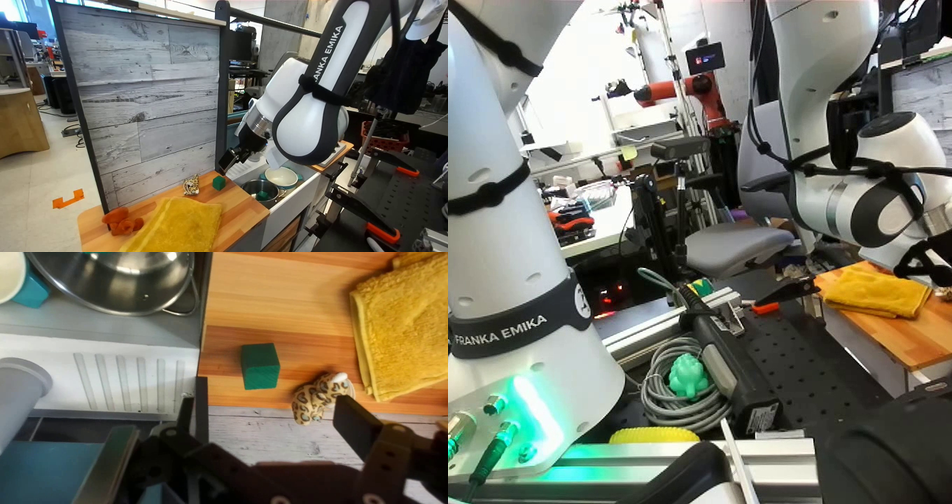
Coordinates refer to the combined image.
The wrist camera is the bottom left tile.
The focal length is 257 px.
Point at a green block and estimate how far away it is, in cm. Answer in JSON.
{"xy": [260, 366], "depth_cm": 21.2}
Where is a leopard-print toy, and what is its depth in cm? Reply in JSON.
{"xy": [304, 404], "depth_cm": 25.7}
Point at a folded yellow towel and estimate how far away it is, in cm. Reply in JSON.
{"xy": [402, 325], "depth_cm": 20.6}
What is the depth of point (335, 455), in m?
0.274
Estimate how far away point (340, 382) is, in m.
0.241
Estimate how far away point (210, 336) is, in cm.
21.9
